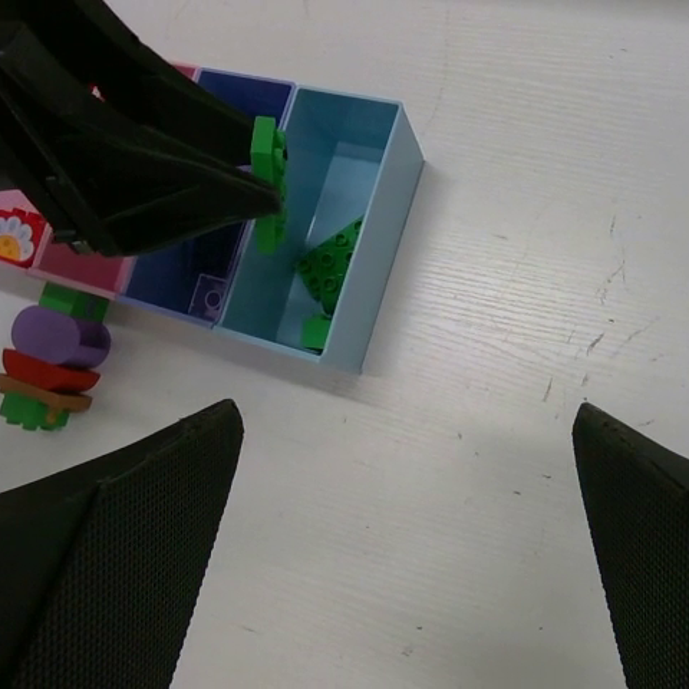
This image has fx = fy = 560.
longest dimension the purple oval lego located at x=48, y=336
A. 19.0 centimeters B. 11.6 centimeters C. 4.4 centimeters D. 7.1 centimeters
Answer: D
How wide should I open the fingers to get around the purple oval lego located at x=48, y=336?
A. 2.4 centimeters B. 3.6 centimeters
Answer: B
